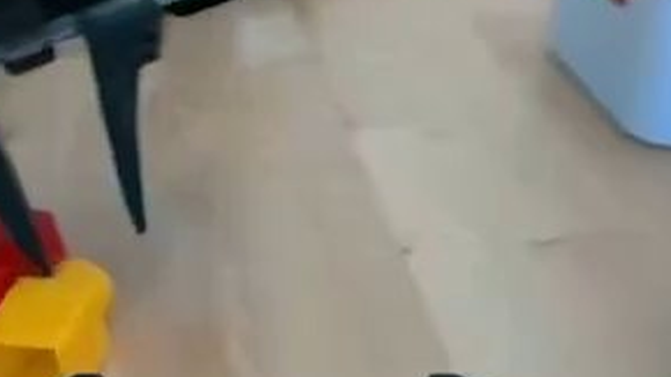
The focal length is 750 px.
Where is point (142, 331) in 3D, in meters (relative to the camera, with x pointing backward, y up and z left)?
(-0.278, -0.054, 0.074)

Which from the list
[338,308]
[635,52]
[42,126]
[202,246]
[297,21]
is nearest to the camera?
[338,308]

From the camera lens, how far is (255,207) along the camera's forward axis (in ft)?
1.111

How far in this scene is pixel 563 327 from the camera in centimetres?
27.8

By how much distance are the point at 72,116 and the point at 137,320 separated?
0.172 m

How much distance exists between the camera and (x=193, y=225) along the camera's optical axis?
1.080 ft

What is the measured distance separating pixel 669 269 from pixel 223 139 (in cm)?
20.4

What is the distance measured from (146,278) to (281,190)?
7.8cm

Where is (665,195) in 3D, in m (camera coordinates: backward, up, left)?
(-0.338, -0.004, -0.132)

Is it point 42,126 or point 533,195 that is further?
point 42,126

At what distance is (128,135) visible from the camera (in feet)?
0.897

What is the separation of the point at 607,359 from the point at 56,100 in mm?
318

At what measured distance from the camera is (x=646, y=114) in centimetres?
36.1

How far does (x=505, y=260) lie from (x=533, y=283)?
1.5 centimetres

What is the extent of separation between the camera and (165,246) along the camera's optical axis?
319 millimetres

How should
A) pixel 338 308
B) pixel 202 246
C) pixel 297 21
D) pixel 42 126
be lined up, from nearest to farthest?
1. pixel 338 308
2. pixel 202 246
3. pixel 42 126
4. pixel 297 21

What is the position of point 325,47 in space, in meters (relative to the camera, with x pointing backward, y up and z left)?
(-0.462, 0.082, 0.008)

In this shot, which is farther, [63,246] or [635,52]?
[635,52]

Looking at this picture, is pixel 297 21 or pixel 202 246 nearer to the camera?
pixel 202 246

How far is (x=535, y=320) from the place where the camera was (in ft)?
0.924

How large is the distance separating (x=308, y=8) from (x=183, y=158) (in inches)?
7.05

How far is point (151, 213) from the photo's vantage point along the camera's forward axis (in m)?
0.337

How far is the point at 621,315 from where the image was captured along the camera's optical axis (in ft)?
0.929
